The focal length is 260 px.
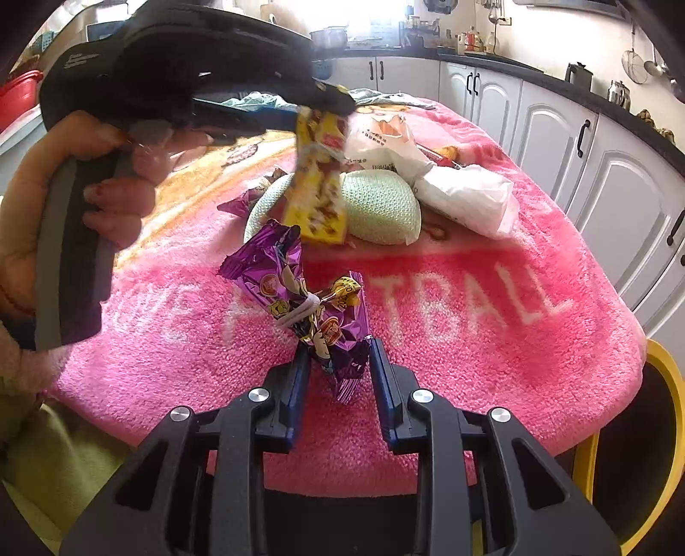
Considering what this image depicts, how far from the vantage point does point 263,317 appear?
15.6 cm

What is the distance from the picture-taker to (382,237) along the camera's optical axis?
0.179 meters

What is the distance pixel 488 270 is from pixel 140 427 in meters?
0.256

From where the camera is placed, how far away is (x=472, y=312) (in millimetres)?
147

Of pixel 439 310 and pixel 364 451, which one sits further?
pixel 439 310

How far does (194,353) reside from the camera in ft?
0.463

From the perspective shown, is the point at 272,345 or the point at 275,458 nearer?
the point at 275,458

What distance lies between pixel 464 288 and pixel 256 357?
0.137 meters

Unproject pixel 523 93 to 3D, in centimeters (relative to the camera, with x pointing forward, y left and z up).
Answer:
(61.5, -69.8, 71.9)

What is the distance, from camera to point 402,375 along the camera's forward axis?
9.4 cm

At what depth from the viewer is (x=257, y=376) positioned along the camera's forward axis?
0.430 feet

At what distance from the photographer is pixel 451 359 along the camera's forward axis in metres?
0.130

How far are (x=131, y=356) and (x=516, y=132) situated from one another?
4.089 ft

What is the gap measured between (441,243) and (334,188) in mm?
92

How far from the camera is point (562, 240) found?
17.6cm

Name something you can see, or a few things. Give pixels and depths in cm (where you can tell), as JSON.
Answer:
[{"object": "white plastic bag", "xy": [466, 197], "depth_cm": 15.8}, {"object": "pink blanket", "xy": [450, 350], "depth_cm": 13.4}, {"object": "purple snack wrapper", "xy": [299, 294], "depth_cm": 10.7}, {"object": "green mesh pouch", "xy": [377, 205]}]

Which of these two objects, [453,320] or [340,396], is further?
[453,320]

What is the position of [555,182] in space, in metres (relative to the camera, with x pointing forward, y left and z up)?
(0.620, -0.734, 0.336)
